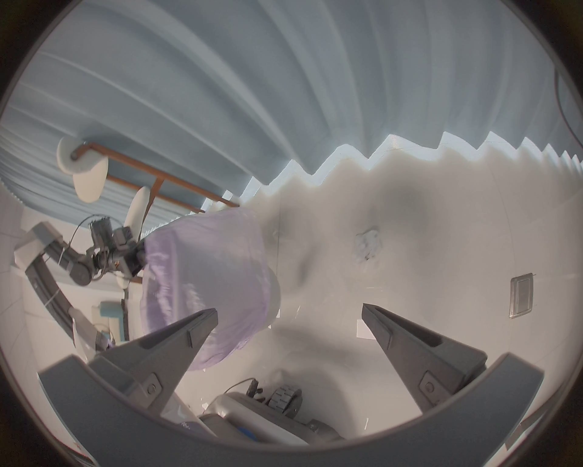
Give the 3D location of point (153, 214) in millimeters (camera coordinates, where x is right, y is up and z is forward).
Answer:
(-995, 142, 905)

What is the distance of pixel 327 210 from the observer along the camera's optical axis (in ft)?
1.768

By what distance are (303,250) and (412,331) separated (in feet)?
1.632

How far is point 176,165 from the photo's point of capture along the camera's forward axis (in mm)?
489

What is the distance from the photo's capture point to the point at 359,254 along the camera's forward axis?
400mm

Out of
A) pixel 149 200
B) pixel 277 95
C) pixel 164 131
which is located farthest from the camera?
pixel 149 200

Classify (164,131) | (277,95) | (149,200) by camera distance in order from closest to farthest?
(277,95) < (164,131) < (149,200)

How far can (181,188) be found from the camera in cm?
75.1

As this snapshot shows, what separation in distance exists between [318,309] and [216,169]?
666 mm

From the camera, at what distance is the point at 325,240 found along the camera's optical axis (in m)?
0.517

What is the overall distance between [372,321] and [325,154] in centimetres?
57.2

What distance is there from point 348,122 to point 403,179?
0.817ft

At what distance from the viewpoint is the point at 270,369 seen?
482 millimetres

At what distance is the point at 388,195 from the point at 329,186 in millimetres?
212

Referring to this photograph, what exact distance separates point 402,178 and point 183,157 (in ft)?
2.527

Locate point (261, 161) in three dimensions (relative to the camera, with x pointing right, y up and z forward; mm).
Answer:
(-114, 278, 563)

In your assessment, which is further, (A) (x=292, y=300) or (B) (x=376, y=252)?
(A) (x=292, y=300)

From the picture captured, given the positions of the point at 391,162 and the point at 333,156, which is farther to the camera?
the point at 333,156

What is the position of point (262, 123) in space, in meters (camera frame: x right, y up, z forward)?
(-0.092, 0.356, 0.441)

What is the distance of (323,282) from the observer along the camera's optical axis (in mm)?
486

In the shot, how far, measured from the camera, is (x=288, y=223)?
23.95 inches

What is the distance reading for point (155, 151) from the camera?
0.399 metres
